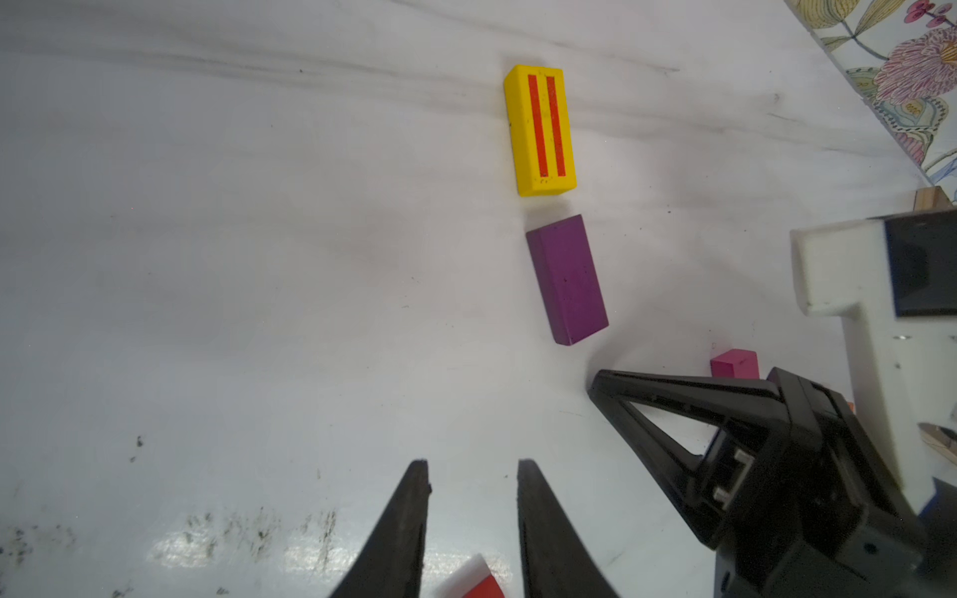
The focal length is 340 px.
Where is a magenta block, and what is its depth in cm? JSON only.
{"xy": [734, 364], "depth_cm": 22.3}
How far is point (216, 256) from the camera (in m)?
0.127
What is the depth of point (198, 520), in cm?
12.5
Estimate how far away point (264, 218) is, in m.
0.134
